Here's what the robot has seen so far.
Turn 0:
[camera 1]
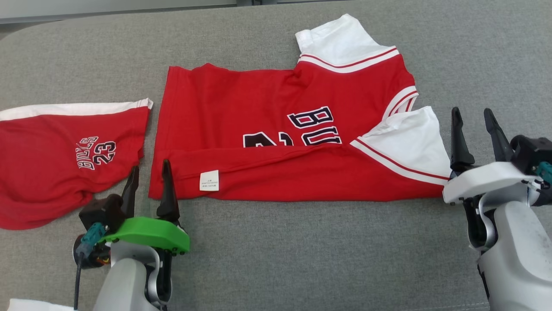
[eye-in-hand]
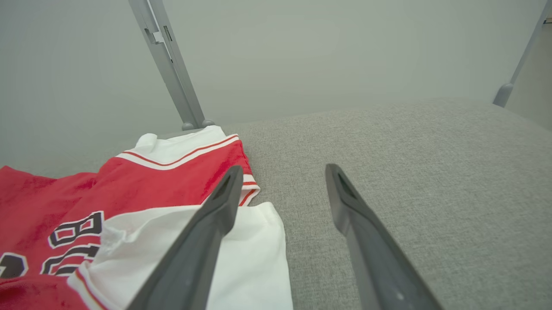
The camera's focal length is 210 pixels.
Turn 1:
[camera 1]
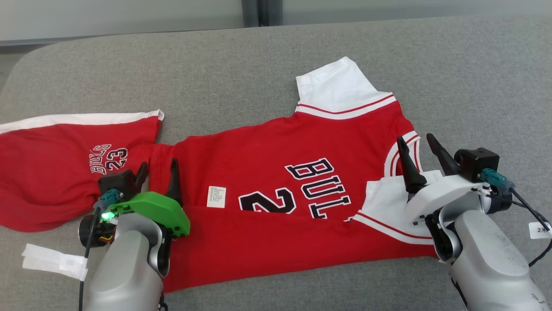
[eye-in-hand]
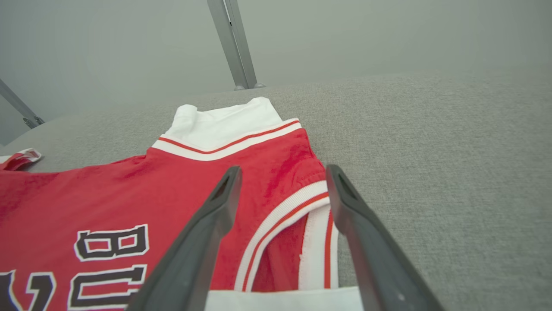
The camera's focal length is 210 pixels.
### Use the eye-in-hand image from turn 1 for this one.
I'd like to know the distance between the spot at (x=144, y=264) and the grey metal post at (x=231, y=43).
Estimated: 0.576 meters.

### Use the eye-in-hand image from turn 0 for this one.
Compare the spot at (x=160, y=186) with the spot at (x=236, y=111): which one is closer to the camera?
Closer: the spot at (x=160, y=186)

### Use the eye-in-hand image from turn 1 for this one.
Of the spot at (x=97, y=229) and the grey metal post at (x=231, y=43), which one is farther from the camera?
That would be the grey metal post at (x=231, y=43).

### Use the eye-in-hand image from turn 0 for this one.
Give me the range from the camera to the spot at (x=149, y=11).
Somewhere near 0.485 meters.

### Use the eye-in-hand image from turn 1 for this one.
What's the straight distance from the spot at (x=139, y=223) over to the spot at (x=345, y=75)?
It's about 0.593 meters.

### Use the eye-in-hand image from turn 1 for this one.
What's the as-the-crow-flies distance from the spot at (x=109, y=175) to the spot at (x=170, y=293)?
Best guess: 0.219 meters.

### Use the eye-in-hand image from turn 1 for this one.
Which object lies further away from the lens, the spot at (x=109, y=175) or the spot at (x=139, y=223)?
Farther: the spot at (x=109, y=175)

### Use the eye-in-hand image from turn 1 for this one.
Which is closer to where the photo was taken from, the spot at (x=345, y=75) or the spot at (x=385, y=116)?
The spot at (x=385, y=116) is closest.

